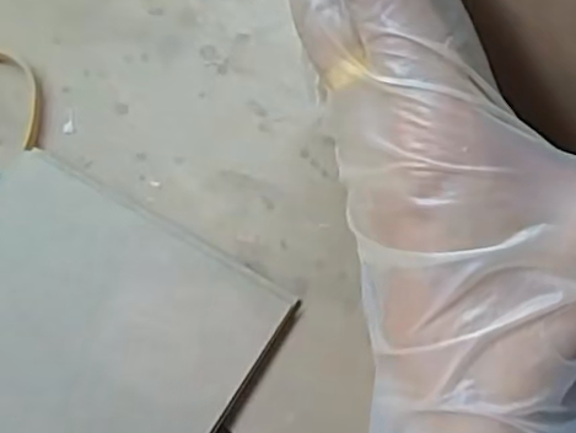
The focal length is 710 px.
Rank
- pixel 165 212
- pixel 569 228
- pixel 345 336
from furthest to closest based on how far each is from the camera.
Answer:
pixel 165 212 → pixel 345 336 → pixel 569 228

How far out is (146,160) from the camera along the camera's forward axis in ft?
0.849

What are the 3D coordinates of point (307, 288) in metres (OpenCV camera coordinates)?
(0.007, 0.024, 0.234)

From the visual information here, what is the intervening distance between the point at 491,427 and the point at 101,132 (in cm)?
17.3

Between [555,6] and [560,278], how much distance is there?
64 mm

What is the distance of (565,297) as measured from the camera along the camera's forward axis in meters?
0.154

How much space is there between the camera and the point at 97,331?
230 millimetres

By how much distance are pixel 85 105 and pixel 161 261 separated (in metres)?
0.071

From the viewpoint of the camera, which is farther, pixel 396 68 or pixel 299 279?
pixel 299 279

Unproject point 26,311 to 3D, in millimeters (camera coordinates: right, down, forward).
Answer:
(-79, 30, 232)

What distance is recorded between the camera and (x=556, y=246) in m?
0.155

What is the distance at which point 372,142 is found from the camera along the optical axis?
0.173 meters

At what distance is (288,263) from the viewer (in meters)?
0.238

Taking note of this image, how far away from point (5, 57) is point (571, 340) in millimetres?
224

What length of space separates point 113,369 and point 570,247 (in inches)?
5.57

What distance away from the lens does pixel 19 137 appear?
10.52 inches

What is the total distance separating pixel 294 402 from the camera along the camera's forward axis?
220 millimetres

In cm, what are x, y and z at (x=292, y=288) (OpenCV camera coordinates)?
(0.2, 2.4, 23.4)

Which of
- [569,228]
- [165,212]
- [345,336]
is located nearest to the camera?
[569,228]

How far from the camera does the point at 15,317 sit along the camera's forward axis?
23.1 cm

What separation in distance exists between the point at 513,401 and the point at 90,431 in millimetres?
127
